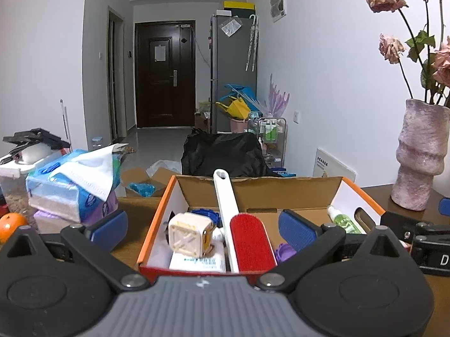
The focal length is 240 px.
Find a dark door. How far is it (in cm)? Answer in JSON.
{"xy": [165, 75], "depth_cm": 433.7}
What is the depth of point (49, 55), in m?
2.077
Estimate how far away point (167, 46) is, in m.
4.172
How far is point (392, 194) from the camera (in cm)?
43.2
